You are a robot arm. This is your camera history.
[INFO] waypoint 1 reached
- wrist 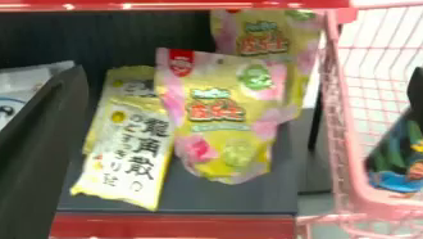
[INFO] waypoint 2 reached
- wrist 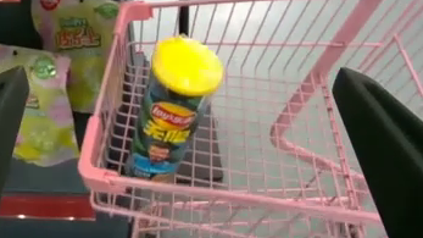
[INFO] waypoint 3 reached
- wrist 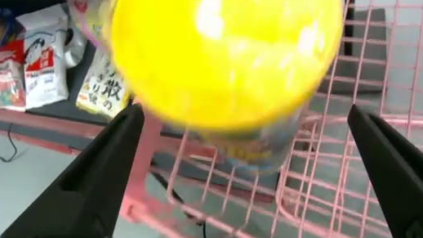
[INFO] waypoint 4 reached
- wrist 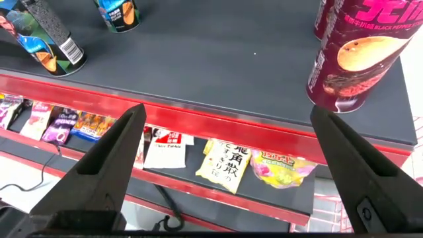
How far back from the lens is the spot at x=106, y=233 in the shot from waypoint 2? 97.5 cm
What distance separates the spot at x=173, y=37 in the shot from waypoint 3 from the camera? 7.4 cm
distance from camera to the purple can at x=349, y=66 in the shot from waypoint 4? 19.6 cm
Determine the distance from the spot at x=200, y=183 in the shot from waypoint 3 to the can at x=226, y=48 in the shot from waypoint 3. 80.8 cm
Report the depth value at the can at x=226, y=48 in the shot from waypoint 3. 7.1 cm
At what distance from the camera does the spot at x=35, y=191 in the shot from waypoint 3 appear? 129.0 cm
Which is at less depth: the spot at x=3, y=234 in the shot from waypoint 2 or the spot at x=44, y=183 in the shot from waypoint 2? the spot at x=44, y=183 in the shot from waypoint 2
